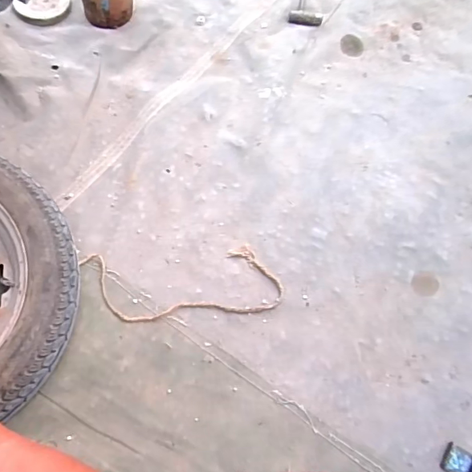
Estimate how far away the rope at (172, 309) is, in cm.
70.5
